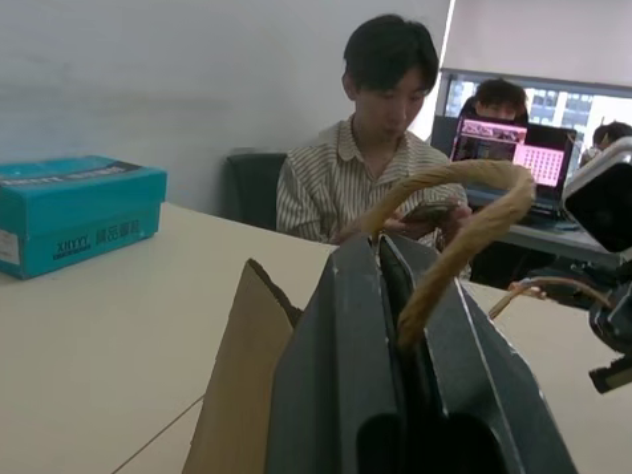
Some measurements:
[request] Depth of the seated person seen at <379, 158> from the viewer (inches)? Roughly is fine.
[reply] 46
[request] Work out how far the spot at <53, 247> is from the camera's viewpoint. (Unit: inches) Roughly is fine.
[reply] 26
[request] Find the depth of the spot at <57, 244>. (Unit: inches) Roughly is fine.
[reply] 27
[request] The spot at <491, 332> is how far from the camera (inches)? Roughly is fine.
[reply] 3
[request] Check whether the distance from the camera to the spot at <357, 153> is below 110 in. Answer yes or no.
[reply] yes
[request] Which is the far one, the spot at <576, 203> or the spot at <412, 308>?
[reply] spot at <576, 203>
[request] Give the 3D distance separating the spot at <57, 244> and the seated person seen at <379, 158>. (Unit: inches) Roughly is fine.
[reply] 28
